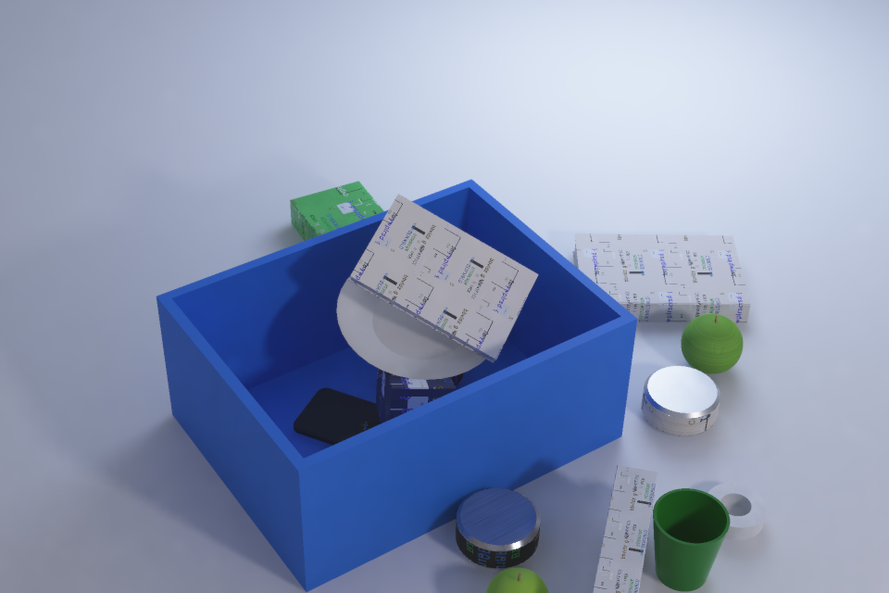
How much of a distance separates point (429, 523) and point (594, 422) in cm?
21.4

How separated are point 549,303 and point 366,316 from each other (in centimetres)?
20.9

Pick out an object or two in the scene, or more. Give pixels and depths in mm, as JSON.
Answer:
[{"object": "book", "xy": [444, 278], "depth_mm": 1542}]

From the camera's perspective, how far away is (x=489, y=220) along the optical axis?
1.671 m

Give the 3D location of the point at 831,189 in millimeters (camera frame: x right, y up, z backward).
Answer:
(528, 146, -1993)

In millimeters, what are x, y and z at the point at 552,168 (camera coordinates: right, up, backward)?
(149, 177, -2021)

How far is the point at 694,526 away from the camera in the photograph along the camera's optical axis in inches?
57.54

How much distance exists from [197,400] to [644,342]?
542 millimetres

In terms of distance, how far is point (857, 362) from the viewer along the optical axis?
1.717m

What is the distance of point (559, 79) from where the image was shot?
2207 millimetres

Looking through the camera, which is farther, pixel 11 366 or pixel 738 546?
pixel 11 366

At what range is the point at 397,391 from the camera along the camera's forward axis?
58.10 inches

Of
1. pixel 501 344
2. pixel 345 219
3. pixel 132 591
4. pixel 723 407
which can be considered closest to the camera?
pixel 132 591

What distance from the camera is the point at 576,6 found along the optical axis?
2386 millimetres

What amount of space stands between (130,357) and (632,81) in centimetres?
91.5

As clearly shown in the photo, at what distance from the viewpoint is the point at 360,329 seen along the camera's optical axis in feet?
5.075

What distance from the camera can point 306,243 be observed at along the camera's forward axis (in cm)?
159.6

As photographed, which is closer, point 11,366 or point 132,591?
point 132,591
